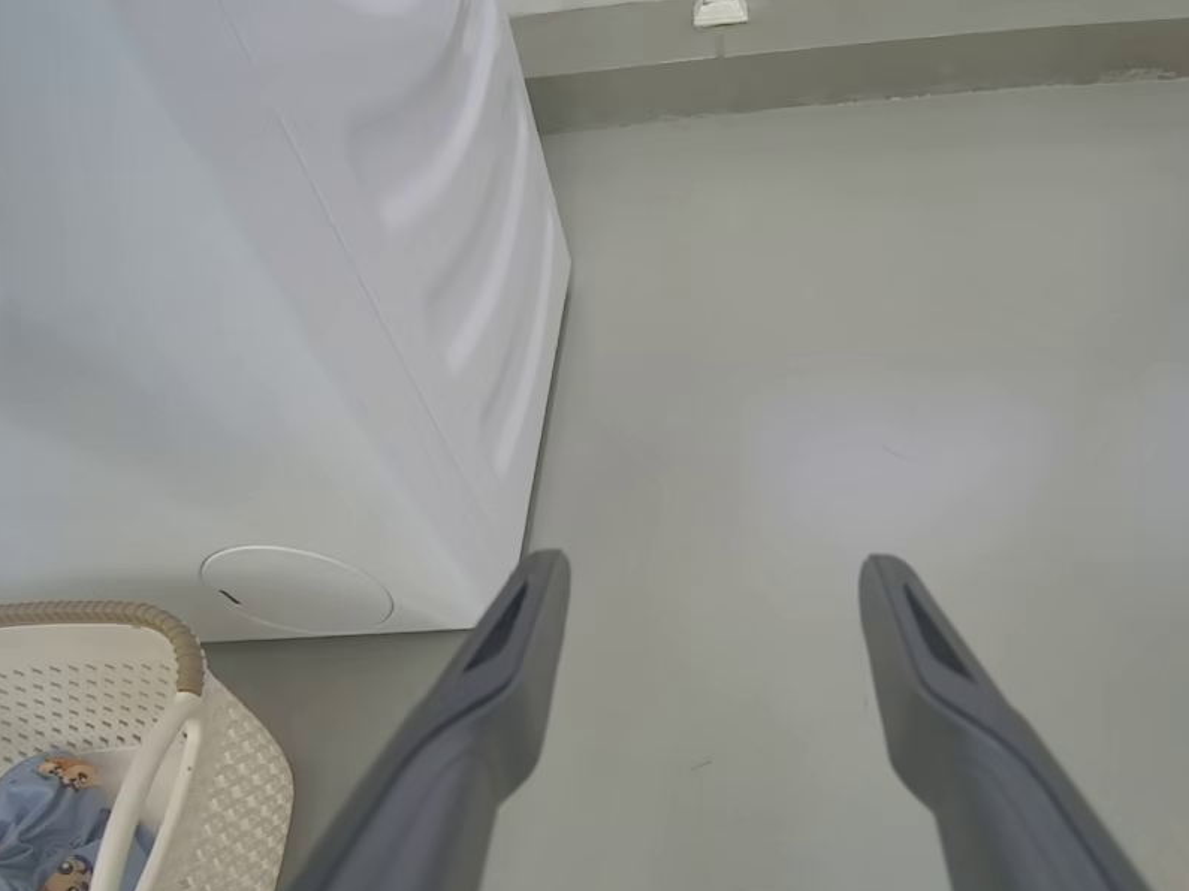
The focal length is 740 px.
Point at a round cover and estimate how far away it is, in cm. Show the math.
Pixel: (295, 588)
Opposite edges: (198, 576), (393, 608)
Span in pixels = √((393 - 198)² + (608 - 576)²) = 198 px
True span ≈ 10.8 cm
Depth = focal length · true span / span in pixels = 740 · 10.8 / 198 = 40.4 cm
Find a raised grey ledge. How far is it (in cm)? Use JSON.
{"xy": [1079, 6], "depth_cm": 88.7}
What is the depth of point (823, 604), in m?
0.472
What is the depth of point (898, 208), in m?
0.762
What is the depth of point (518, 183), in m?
0.557
